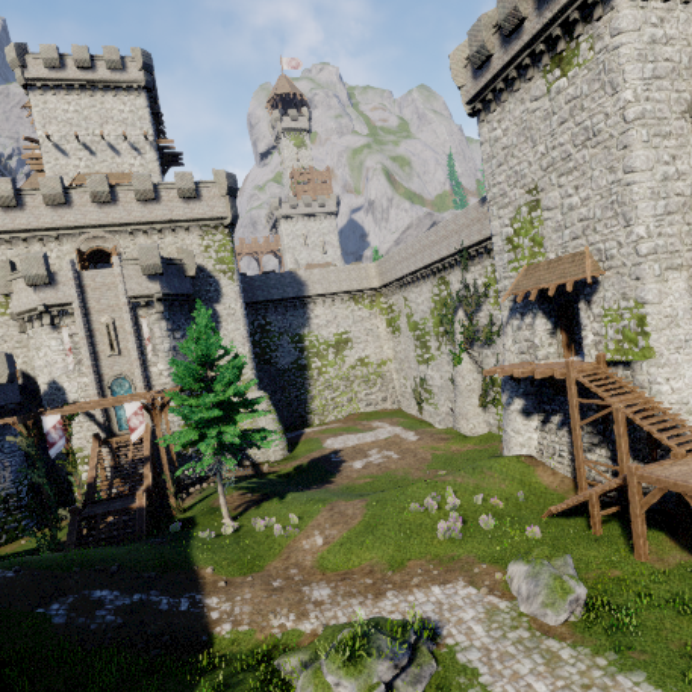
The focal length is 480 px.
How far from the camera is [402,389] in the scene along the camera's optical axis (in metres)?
51.0

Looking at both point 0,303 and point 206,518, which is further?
point 0,303

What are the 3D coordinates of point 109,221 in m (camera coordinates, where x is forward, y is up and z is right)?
(37.66, 8.99, -17.42)

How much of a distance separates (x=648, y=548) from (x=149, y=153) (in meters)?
51.2

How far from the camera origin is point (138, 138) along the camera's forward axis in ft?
161

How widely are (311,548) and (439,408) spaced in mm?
25174

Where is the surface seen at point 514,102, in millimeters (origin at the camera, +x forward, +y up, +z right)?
(24587, 11756, 8262)

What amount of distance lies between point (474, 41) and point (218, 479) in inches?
1001

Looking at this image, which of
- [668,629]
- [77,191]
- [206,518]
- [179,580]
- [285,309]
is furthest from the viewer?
[285,309]

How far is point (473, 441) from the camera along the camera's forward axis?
114 feet

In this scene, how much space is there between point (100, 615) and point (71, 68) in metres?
49.4

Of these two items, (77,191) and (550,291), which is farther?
(77,191)

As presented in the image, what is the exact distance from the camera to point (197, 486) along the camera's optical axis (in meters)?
30.6

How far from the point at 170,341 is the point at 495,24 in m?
27.3

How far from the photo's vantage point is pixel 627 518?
17983 millimetres

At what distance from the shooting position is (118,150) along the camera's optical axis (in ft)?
159

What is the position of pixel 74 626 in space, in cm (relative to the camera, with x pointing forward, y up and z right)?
(1438, -861, -827)

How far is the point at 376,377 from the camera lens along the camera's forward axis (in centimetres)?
5162

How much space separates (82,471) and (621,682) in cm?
3373

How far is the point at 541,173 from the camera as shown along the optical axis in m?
23.3

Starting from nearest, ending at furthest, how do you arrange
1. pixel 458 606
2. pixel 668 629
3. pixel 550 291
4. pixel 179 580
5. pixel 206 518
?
pixel 668 629 → pixel 458 606 → pixel 179 580 → pixel 550 291 → pixel 206 518

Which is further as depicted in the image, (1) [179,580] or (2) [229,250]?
(2) [229,250]

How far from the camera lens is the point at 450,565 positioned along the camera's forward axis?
17.5 meters
